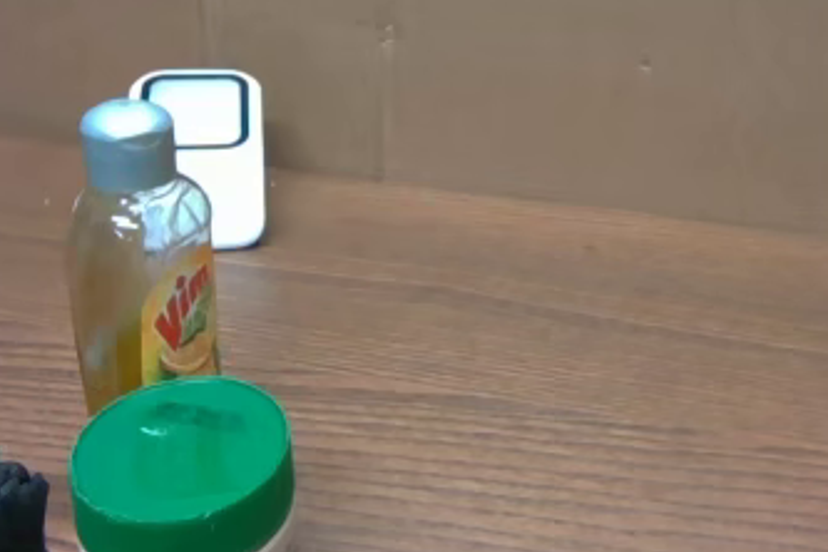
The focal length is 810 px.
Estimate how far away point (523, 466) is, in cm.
36.7
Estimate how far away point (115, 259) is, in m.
0.284
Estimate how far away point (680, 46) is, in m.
0.566
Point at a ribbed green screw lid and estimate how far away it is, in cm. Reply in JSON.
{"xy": [185, 448], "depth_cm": 24.6}
